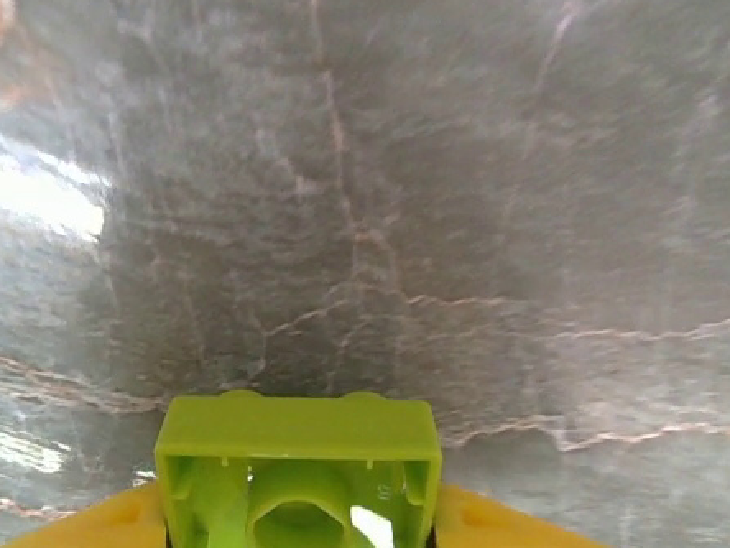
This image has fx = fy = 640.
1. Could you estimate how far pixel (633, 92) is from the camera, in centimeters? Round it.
8 cm or so.
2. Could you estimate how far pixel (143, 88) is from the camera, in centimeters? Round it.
7 cm or so.
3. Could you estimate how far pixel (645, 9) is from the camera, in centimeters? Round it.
7 cm or so.
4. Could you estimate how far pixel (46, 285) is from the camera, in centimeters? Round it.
8 cm or so.
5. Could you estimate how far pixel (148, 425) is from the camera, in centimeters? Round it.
9 cm or so.
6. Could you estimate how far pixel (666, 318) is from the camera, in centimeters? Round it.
9 cm or so.
